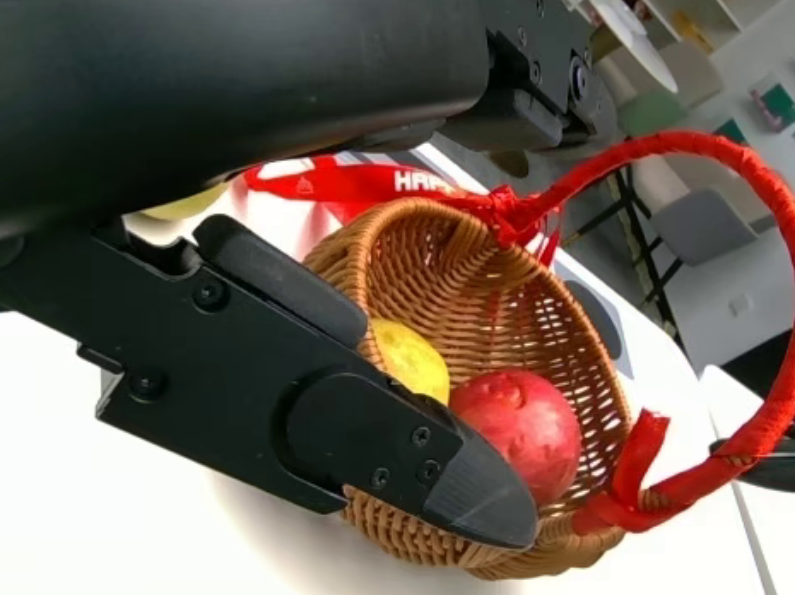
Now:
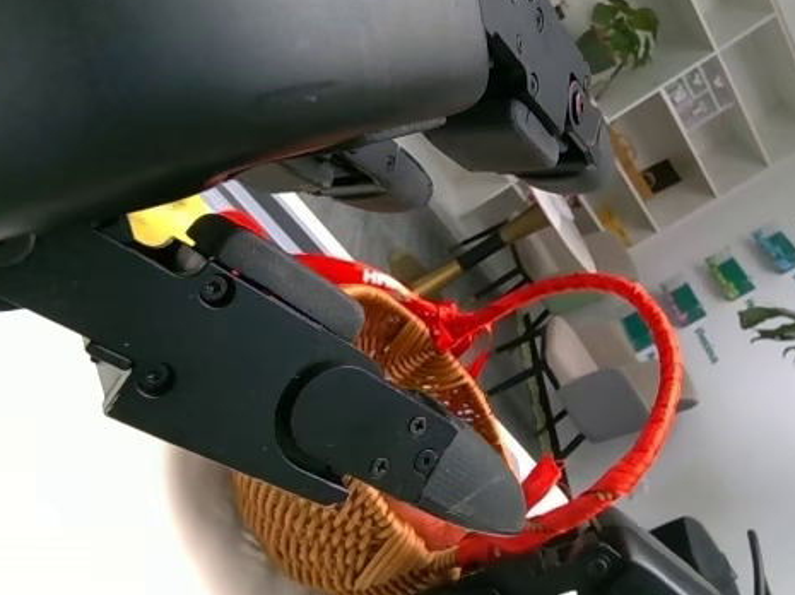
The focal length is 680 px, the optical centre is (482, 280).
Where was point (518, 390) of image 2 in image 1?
[609, 224]
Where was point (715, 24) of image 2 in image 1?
out of view
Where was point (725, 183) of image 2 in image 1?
out of view
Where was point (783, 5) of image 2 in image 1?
out of view
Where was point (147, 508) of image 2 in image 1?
hidden
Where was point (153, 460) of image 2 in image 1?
hidden
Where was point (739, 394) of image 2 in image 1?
out of view
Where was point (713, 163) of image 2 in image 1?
out of view
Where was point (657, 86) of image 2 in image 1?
out of view
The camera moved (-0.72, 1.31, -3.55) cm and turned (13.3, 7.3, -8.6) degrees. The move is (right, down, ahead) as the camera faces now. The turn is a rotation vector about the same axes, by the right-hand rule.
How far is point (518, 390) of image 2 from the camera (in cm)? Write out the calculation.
In image 1: (609, 224)
Lens distortion: small
Corrected for the turn = (609, 224) rotated by (-13.3, -7.3, 8.6) degrees = (517, 395)
Parallax in y = 395 - 390 = 5 px, too small to triangulate
Estimated depth ~ 339.4 cm
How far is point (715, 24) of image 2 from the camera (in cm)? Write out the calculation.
In image 1: out of view, so can't triangulate
Estimated depth ~ 353.6 cm
